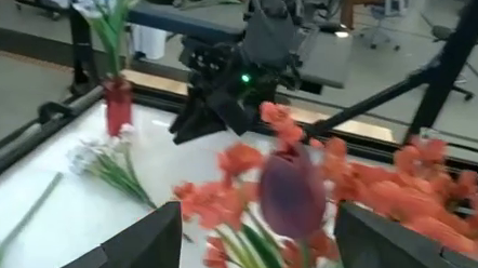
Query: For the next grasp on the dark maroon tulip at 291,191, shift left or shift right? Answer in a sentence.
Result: The side of the gripper that the dark maroon tulip at 291,191 is on is the right.
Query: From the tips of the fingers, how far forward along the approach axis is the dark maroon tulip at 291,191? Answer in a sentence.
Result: The remaining forward travel before the fingers are even with the dark maroon tulip at 291,191 is 5 centimetres.
